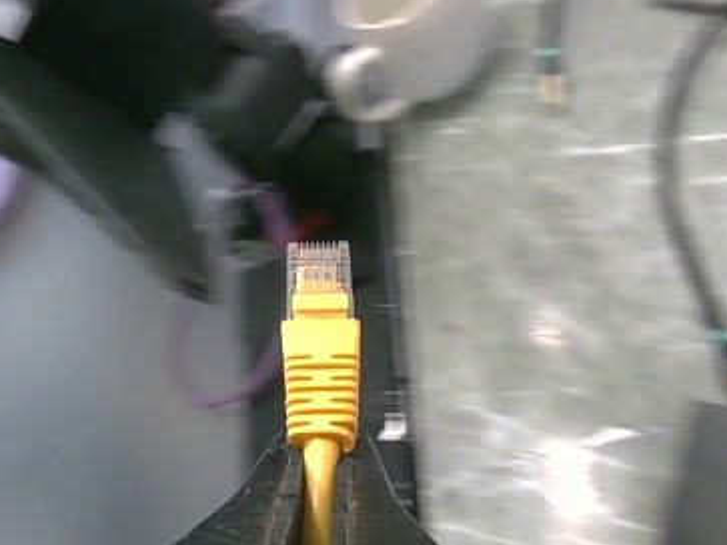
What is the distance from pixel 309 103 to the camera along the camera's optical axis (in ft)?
1.756

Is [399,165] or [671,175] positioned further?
[399,165]

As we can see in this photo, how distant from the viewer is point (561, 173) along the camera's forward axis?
518mm

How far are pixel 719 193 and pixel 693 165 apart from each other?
2.6 centimetres

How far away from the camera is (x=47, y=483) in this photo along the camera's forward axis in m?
0.629

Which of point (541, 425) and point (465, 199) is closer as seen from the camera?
point (541, 425)

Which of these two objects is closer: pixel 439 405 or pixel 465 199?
pixel 439 405

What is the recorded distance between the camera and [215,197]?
68.0 centimetres

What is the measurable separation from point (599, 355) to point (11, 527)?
1.615ft

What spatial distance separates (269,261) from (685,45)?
323mm

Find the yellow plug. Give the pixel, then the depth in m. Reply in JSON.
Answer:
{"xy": [319, 349], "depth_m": 0.130}

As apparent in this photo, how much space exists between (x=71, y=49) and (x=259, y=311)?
38.5 centimetres

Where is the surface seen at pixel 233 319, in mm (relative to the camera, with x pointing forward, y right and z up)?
(604, -100, -37)

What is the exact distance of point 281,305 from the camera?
0.585 meters

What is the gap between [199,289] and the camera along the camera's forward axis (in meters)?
0.184

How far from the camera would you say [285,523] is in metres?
0.093

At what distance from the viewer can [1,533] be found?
63.1 centimetres

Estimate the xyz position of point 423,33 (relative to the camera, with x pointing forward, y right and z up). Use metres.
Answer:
(0.539, 0.039, 0.157)
